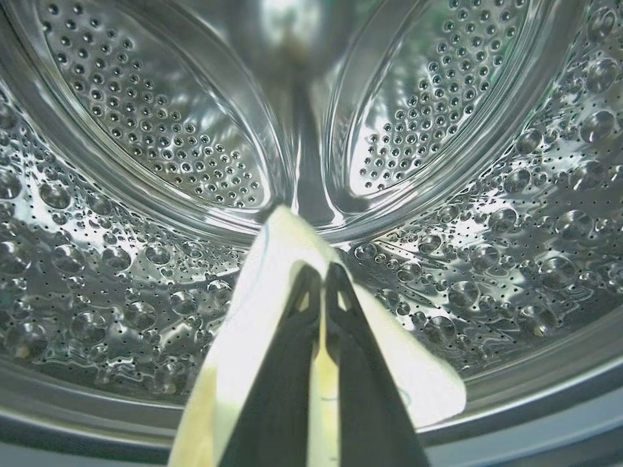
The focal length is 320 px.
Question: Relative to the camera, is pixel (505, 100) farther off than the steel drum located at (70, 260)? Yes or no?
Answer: yes

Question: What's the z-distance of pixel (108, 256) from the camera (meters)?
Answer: 0.298 meters

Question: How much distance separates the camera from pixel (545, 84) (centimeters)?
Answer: 29.6 centimeters

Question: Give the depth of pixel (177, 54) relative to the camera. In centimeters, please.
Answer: 28.8 centimeters

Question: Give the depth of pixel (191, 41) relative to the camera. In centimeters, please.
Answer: 27.8 centimeters

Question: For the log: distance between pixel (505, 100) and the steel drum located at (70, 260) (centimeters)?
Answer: 45.4 centimeters

